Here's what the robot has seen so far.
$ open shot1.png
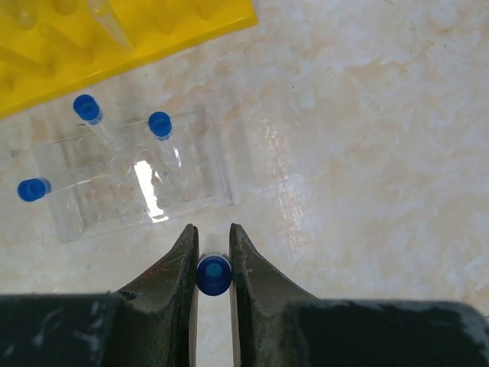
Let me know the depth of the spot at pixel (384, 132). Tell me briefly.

The depth of the spot at pixel (384, 132) is 11.5 inches.

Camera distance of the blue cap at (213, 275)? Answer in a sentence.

As far as I can tell, the blue cap at (213, 275) is 4.2 inches from the camera.

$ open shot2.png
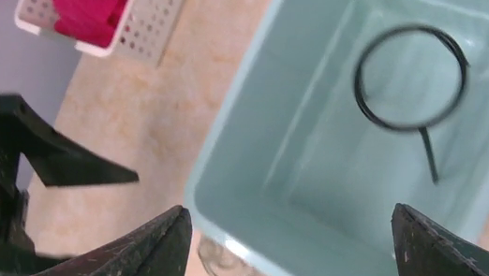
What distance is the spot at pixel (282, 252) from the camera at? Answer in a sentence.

As far as I can tell, the spot at pixel (282, 252) is 12.8 inches from the camera.

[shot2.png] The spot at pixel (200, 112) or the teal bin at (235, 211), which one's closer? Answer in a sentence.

Between the teal bin at (235, 211) and the spot at pixel (200, 112), the one that comes first in depth is the teal bin at (235, 211).

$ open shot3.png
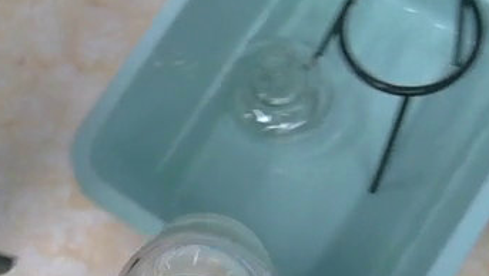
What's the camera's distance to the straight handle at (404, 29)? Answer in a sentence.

Relative to the camera, the straight handle at (404, 29) sits at a depth of 19.7 inches.

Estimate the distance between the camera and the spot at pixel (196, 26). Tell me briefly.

The spot at pixel (196, 26) sits 15.4 inches from the camera.

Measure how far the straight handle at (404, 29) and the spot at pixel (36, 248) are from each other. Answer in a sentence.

As the crow flies, the straight handle at (404, 29) to the spot at pixel (36, 248) is 13.3 inches.

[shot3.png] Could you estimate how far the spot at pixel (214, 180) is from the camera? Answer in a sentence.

Relative to the camera, the spot at pixel (214, 180) sits at a depth of 18.8 inches.

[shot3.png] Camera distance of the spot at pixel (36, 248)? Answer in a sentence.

From the lens, the spot at pixel (36, 248) is about 18.9 inches away.

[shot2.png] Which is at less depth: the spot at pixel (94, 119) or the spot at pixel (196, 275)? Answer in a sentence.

Comparing the spot at pixel (94, 119) with the spot at pixel (196, 275), the nearer to the camera is the spot at pixel (196, 275).

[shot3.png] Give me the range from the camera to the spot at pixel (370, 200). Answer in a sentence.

As far as I can tell, the spot at pixel (370, 200) is 18.2 inches from the camera.

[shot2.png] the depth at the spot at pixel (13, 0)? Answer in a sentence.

Relative to the camera, the spot at pixel (13, 0) sits at a depth of 24.4 inches.

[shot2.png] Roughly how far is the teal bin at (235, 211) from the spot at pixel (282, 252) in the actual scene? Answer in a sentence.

Going straight from the teal bin at (235, 211) to the spot at pixel (282, 252) covers 2.5 inches.

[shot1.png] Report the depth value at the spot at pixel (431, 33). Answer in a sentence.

Along the camera's viewing axis, the spot at pixel (431, 33) is 11.3 inches out.

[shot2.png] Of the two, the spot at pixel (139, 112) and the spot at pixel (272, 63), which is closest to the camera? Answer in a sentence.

Between the spot at pixel (139, 112) and the spot at pixel (272, 63), the one that comes first in depth is the spot at pixel (272, 63).

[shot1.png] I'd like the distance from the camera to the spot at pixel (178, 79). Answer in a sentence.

The camera sees the spot at pixel (178, 79) at a depth of 10.4 inches.

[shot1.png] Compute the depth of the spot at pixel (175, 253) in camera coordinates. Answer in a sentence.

The spot at pixel (175, 253) lies at roughly 4.2 inches from the camera.

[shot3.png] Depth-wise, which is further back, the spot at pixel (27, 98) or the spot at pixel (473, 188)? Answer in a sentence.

Seen from the camera, of the spot at pixel (27, 98) and the spot at pixel (473, 188) the further one is the spot at pixel (27, 98).

